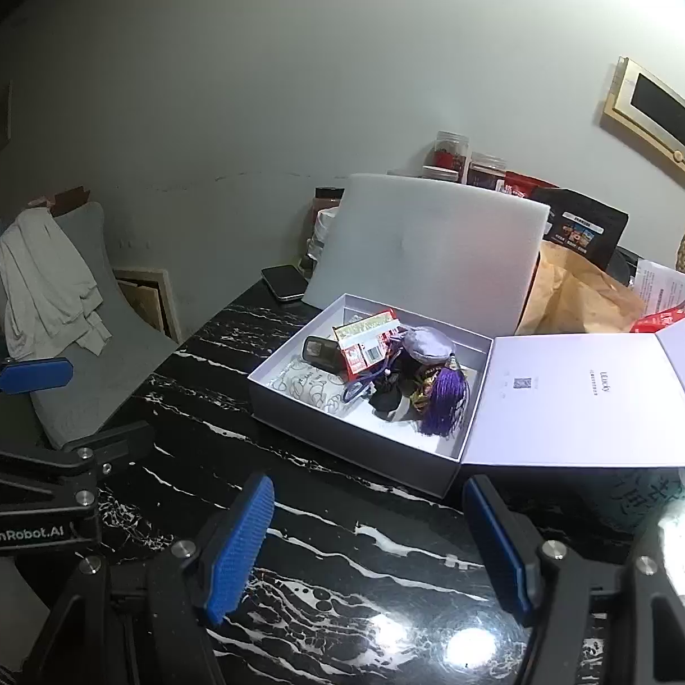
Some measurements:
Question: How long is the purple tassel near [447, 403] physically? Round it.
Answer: 8 cm

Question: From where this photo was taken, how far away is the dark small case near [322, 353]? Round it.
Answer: 38 cm

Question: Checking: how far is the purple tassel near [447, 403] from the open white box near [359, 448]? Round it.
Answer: 11 cm

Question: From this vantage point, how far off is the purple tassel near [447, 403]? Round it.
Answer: 37 cm

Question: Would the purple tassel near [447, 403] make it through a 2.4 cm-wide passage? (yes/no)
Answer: no

